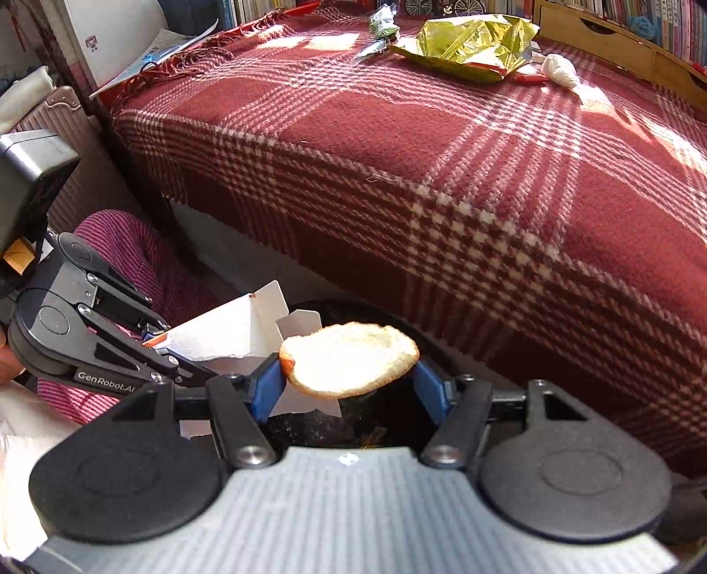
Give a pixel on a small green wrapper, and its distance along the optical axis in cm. (382, 22), 32 cm
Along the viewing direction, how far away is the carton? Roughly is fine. The camera is 20 cm from the carton.
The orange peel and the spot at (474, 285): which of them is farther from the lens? The spot at (474, 285) lies farther out.
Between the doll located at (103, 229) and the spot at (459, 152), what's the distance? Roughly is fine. There isn't a doll in this view.
